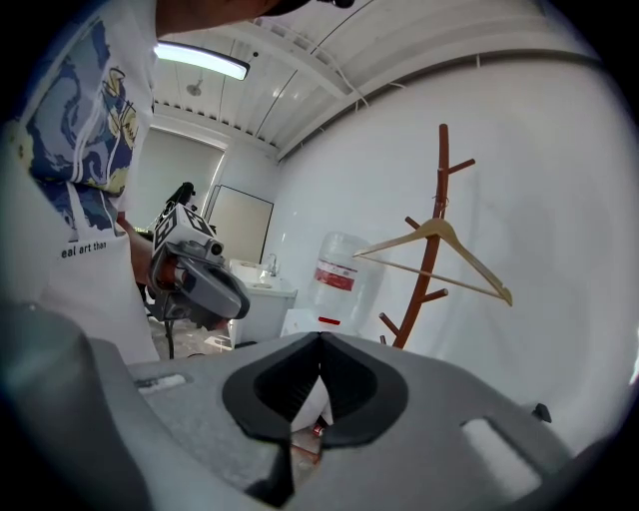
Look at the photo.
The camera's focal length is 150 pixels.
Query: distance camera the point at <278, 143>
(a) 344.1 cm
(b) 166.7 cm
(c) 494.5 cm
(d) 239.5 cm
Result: d
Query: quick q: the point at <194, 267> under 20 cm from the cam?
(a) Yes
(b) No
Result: a
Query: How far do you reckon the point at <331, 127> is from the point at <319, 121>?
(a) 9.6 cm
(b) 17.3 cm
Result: b
